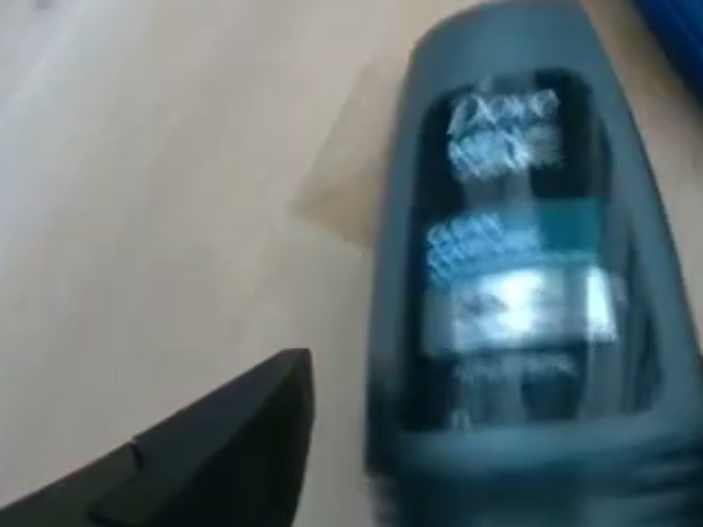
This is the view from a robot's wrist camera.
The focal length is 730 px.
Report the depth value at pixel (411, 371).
3.7 inches
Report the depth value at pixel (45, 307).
5.0 inches
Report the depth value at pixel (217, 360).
4.9 inches
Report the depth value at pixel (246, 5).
5.4 inches
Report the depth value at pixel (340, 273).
5.0 inches
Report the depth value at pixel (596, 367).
3.3 inches
